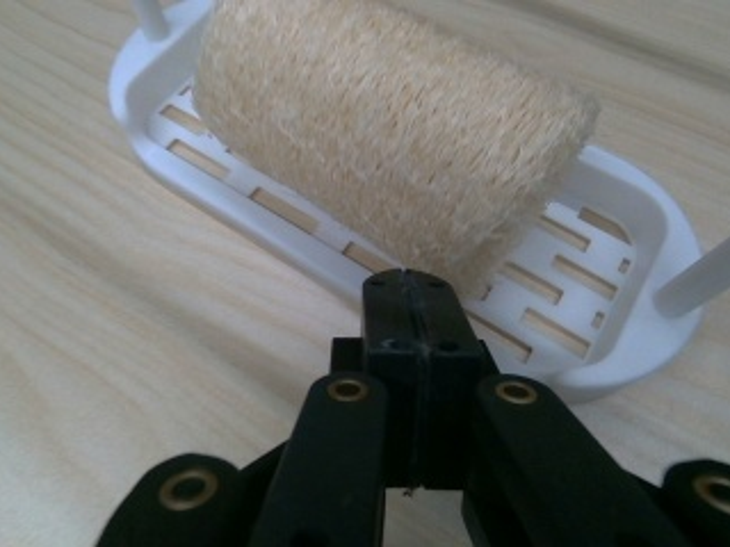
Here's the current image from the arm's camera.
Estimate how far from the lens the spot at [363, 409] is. roughly 2.6 inches
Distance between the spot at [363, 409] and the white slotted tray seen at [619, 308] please roughly 3.3 inches
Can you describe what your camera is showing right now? A beige, fibrous loofah-like roll sits in a white slotted rack on a light wood-grain surface, with my black gripper in front of it.
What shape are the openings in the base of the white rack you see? Mostly rectangular slots
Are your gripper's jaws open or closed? Closed
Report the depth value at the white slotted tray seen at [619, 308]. roughly 4.8 inches
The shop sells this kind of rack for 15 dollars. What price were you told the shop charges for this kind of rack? 15 dollars
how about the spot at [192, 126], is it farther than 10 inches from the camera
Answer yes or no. no
